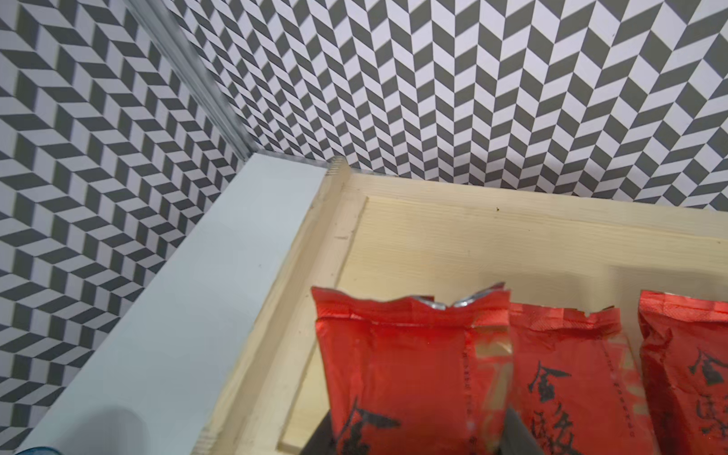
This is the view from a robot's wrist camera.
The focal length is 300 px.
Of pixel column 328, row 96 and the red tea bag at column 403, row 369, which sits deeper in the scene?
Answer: Pixel column 328, row 96
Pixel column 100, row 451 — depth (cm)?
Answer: 37.2 cm
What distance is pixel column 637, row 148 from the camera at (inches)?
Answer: 12.1 in
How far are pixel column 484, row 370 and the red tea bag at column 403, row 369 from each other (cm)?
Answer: 1.8 cm
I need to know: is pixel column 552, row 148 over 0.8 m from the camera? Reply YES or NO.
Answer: NO
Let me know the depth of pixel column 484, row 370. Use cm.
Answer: 6.5 cm
